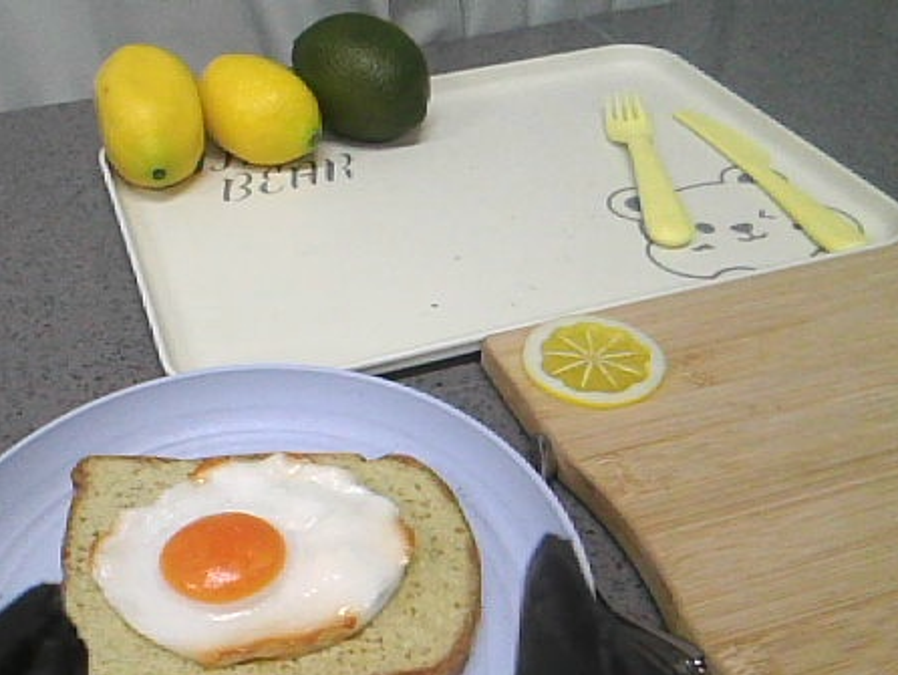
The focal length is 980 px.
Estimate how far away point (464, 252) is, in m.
0.509
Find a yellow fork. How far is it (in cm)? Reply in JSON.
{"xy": [629, 125], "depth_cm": 58.8}
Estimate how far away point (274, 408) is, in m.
0.400
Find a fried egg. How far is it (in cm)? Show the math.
Position in the image: (266, 555)
Endpoints: (142, 632), (371, 490)
Size in the image = √((371 - 142)² + (632 - 490)²) = 269 px
Actual size ≈ 9.2 cm
Depth = focal length · actual size / size in the image = 980 · 9.2 / 269 = 33.5 cm
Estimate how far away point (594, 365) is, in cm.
40.9
